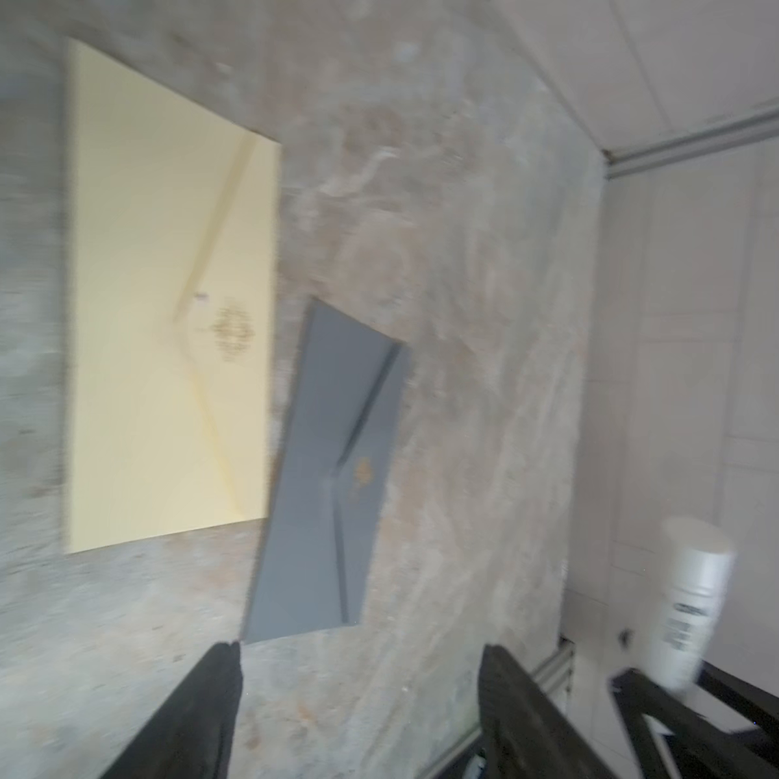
[request] If my eyes are on the grey envelope @ (352, 371) and I'm where the camera is, should I glance right or left to spot the cream envelope @ (170, 174)?
[reply] left
[request] Working up from the photo's lower edge, would the cream envelope @ (170, 174) be met sooner than the grey envelope @ (352, 371)?
[reply] no
[request] From the camera's view, does the cream envelope @ (170, 174) add to the count of things on the gripper's right side?
[reply] no
